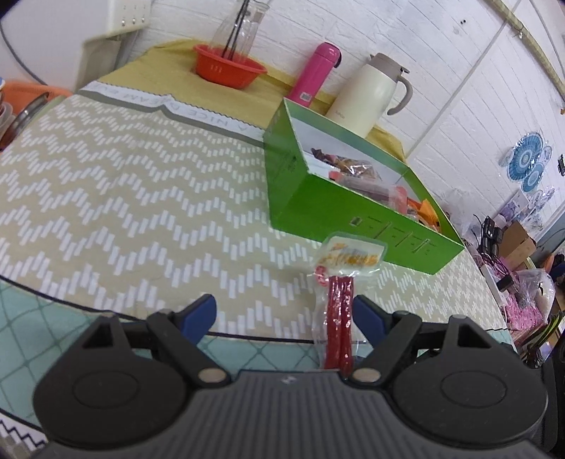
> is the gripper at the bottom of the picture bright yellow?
no, it's black
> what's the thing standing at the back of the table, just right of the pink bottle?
it's a cream jug with a grey handle.
> Can you tell how far the green box @ (318, 208) is from the camera?
~23.6 centimetres
> what is distance of the pink bottle @ (316, 76) to the camera
~57.7 centimetres
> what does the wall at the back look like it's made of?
white painted bricks
> Along the camera's depth axis, how much farther is the cream jug @ (371, 94) than the red basket @ (228, 67)?
~14.5 centimetres
> Which of pixel (419, 117) and pixel (186, 88) is at the front, depth-wise?
Pixel (186, 88)
